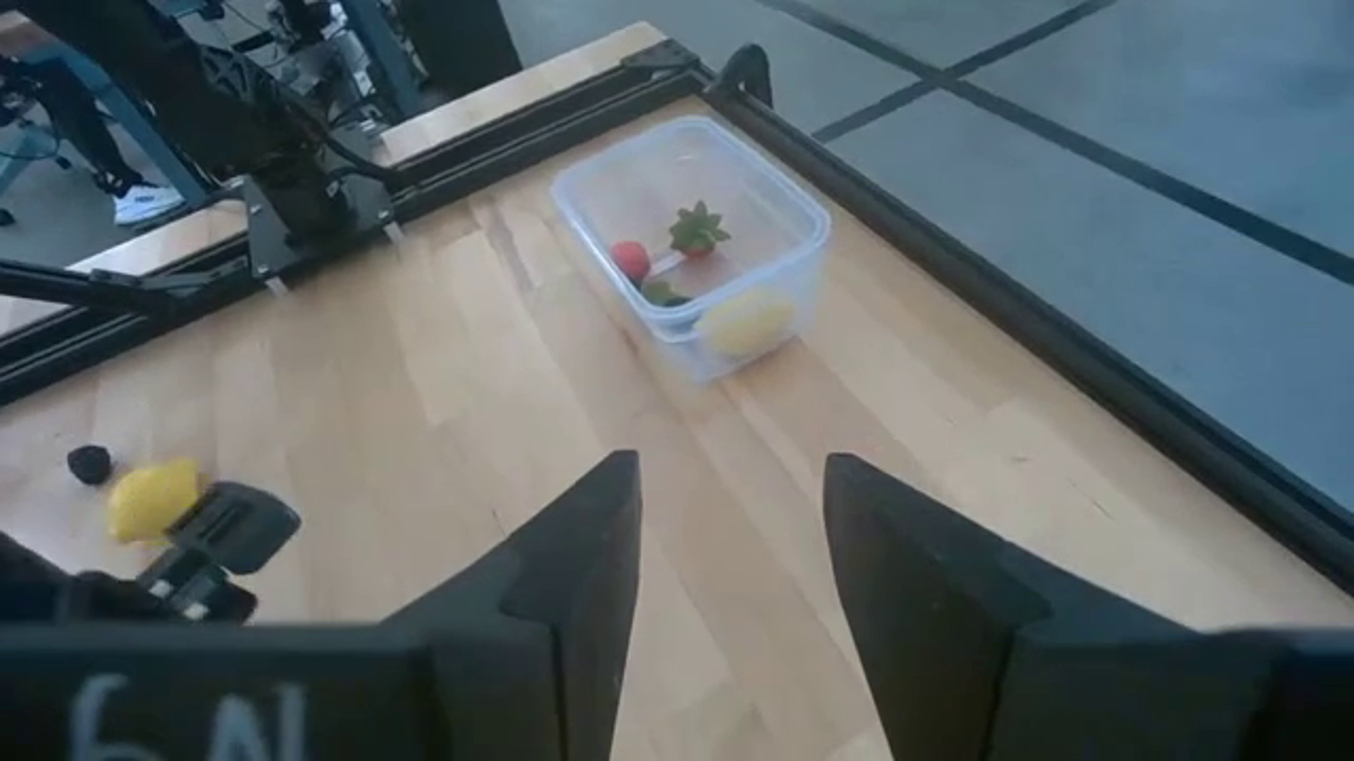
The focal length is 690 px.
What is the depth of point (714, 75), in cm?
66.0
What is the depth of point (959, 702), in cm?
6.7
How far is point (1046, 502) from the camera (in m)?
0.343
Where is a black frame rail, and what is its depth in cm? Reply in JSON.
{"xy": [138, 307], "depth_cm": 56.0}
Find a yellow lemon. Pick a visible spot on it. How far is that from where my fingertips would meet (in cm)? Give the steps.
Where the fingertips would meet: at (741, 494), depth ≈ 10.9 cm
Yellow lemon: at (157, 489), depth ≈ 42.4 cm
Ahead = object depth - fingertip depth = 42.4 - 10.9 = 31.5 cm
Right of the fingertips ≈ -33.4 cm
Down from the fingertips ≈ 5.2 cm
Straight-line distance = √(ahead² + right² + down²) = √(31.5² + (-33.4)² + 5.2²) = 46.2 cm
